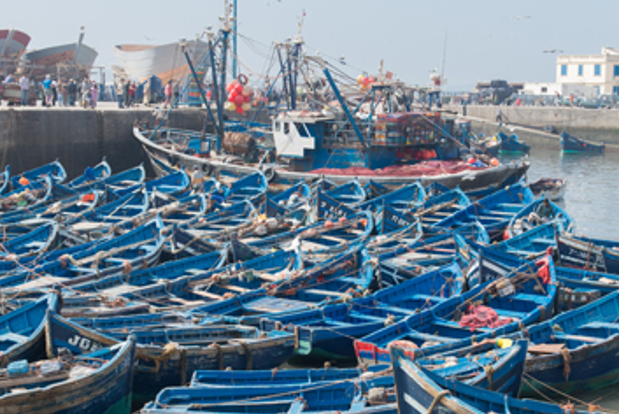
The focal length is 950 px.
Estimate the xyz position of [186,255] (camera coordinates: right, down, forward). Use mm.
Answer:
(-3376, 1332, 26030)

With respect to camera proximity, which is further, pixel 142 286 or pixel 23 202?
pixel 23 202

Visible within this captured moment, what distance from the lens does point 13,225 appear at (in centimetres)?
2966

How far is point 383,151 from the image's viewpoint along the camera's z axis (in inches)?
1687

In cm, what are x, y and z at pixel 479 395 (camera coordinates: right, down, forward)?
(229, 253, 1258)

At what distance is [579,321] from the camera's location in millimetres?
19094

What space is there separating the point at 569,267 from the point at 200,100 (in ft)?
130

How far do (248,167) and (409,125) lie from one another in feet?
25.2

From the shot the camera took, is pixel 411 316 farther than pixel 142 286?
No

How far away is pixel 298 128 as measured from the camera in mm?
43474

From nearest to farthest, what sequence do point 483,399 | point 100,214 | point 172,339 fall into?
point 483,399 → point 172,339 → point 100,214

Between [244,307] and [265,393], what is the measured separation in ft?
16.8

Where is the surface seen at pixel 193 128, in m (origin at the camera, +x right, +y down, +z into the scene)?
(-6.96, -4.68, 57.26)

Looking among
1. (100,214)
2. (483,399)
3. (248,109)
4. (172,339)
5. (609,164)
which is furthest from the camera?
(609,164)

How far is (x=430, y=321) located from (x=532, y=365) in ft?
8.18

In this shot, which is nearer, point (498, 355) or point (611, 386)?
point (498, 355)

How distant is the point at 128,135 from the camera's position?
167ft

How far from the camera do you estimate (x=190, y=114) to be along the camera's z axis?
56831mm

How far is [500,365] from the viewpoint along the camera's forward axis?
45.7ft

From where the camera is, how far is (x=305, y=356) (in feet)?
61.6

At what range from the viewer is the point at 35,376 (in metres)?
14.9

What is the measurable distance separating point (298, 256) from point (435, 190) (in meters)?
14.0

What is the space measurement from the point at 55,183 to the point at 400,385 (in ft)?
90.1
